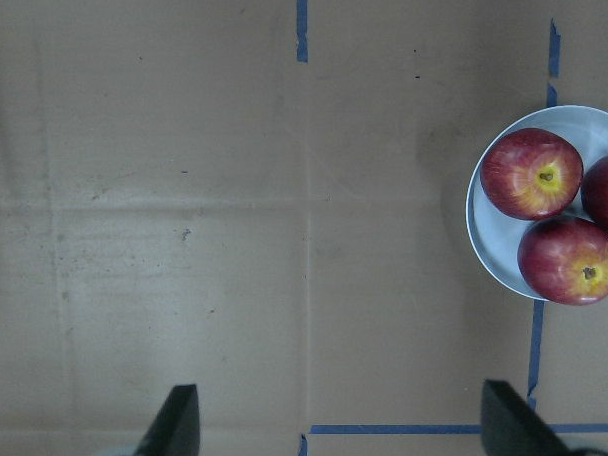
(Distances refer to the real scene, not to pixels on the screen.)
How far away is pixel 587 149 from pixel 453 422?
304mm

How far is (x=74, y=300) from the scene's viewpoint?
18.37 inches

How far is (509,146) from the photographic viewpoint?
0.385 meters

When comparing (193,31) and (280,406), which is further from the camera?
(280,406)

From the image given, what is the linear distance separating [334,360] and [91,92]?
1.159 feet

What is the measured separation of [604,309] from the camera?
0.464m

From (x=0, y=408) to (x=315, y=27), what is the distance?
19.79 inches

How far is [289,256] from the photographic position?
458mm

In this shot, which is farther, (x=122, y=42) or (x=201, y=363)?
(x=201, y=363)

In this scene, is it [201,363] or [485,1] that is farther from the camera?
[201,363]

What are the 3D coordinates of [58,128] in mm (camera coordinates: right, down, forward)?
(-235, -95, 442)

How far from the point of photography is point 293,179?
17.62 inches

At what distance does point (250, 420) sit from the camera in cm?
48.4

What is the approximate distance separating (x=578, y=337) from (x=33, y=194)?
56.2 cm

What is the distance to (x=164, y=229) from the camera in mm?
455

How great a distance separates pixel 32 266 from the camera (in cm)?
46.2

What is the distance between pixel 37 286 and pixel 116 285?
0.080 metres

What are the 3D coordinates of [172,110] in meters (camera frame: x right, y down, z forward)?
(-0.125, -0.112, 0.439)

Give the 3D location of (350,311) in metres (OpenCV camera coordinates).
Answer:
(0.047, 0.084, 0.466)

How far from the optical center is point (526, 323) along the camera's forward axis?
1.531 ft

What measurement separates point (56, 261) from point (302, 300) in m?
0.248
